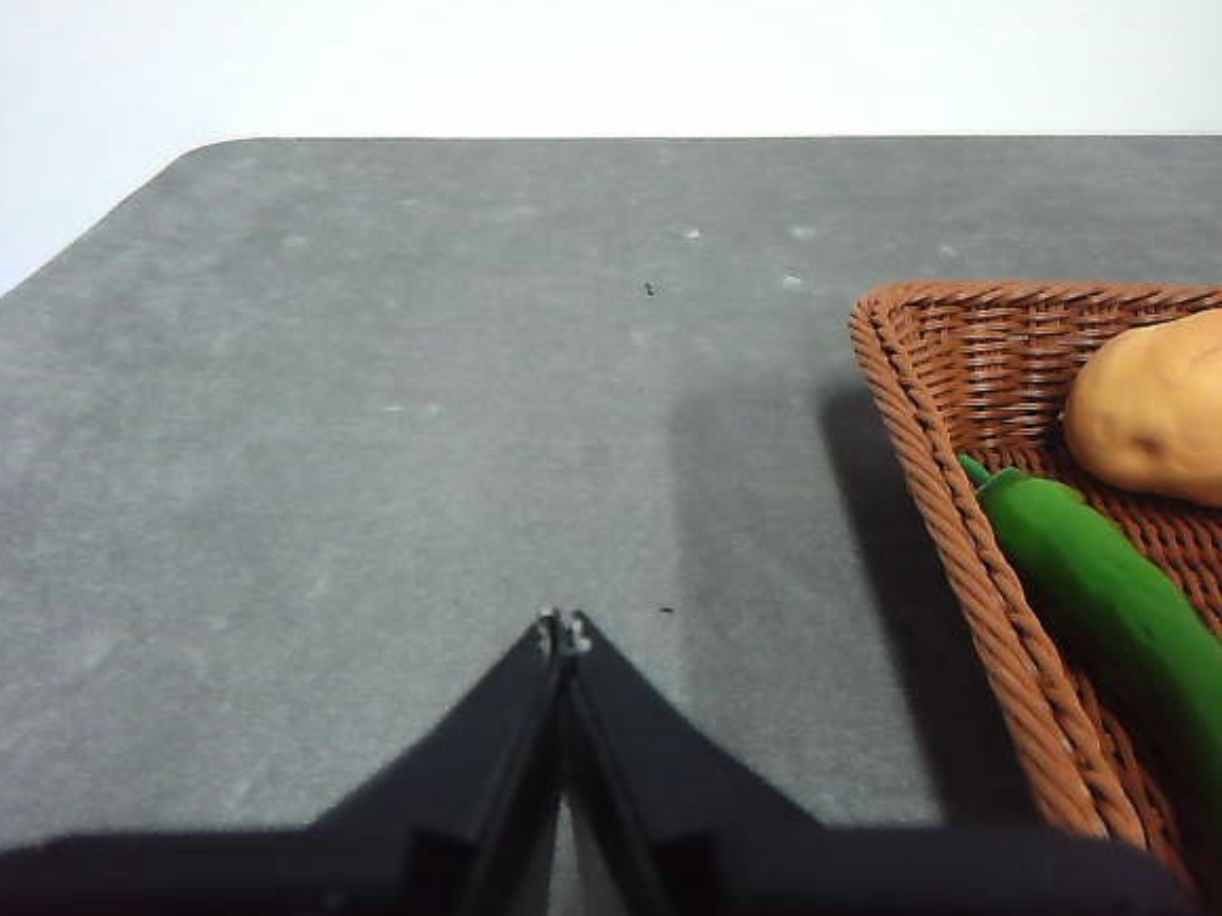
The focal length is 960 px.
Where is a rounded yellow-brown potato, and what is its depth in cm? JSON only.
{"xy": [1151, 410], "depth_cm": 30.5}
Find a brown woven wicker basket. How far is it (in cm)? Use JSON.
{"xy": [967, 537], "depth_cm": 23.8}
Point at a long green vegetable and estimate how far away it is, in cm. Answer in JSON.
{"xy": [1115, 619], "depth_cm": 25.3}
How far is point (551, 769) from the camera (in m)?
0.111
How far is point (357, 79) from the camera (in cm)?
70.4
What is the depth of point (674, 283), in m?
0.510
